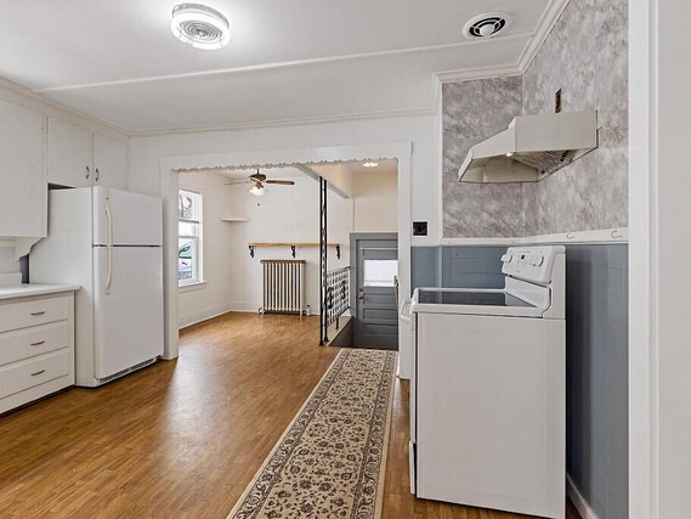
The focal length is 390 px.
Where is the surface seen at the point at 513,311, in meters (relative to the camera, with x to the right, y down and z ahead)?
(0.73, 0.23, 1.70)

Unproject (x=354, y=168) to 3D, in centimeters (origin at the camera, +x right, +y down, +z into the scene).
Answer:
(14, -154, 660)

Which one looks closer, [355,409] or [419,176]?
[355,409]

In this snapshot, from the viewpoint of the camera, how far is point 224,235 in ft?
23.6

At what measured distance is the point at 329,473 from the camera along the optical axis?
2.00 metres

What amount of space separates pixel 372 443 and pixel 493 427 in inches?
34.1

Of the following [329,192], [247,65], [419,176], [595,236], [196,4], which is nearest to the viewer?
[595,236]

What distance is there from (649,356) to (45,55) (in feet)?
11.5

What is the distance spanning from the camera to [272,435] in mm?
2424

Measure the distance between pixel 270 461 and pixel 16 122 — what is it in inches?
122

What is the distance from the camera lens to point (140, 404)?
2916 millimetres

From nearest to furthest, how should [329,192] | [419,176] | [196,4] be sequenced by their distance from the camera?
[196,4] < [419,176] < [329,192]

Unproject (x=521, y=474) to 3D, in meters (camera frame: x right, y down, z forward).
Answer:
(0.76, 0.93, 1.70)

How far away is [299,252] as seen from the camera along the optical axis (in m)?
7.21

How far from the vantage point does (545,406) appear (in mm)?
1682

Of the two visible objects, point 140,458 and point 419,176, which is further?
point 419,176

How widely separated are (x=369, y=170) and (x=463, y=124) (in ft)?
13.2

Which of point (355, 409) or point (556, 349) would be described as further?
point (355, 409)

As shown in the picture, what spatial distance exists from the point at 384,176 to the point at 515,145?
5.26 m

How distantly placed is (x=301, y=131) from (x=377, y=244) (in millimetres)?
3415

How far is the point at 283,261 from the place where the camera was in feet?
23.1

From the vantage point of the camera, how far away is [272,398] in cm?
306

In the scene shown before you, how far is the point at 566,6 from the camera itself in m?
1.88
